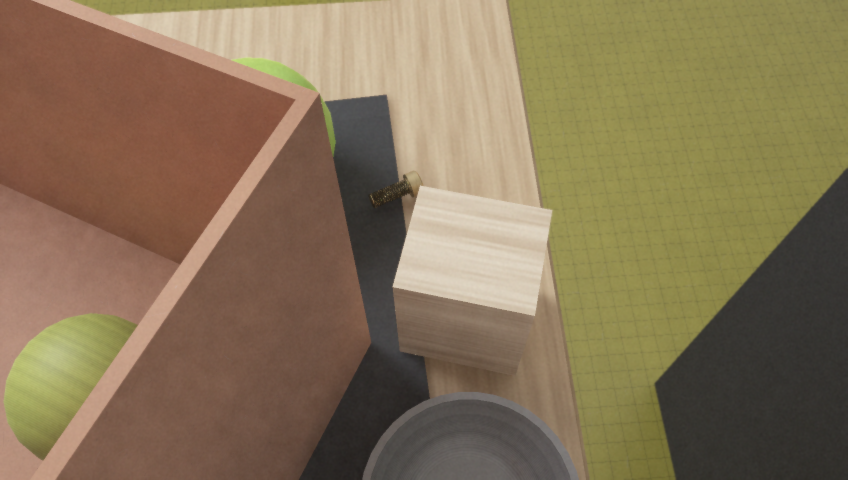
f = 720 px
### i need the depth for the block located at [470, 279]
26.2 cm.

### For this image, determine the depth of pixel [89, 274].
33.7 cm.

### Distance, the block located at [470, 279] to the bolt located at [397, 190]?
10.1 cm.

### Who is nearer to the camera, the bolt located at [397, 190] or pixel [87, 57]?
Pixel [87, 57].

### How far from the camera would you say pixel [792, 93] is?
150.7 cm.

